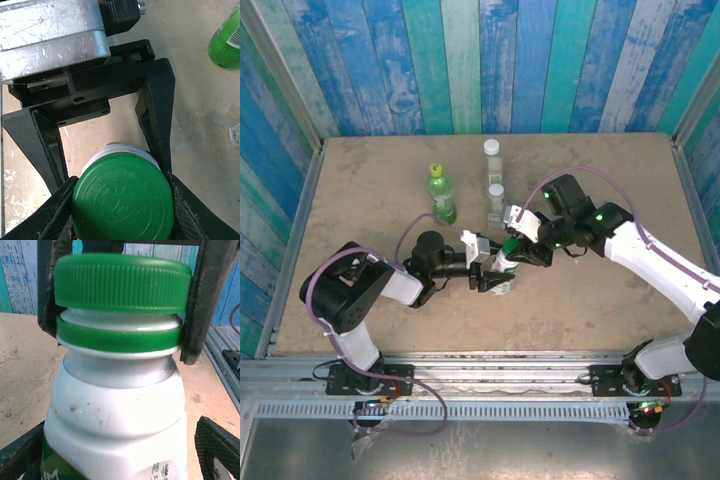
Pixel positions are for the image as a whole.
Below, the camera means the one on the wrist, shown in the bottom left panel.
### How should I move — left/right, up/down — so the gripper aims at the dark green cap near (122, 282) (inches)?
0.0 inches to the left / 2.7 inches up.

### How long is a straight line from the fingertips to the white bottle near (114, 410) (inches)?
Approx. 1.7 inches.

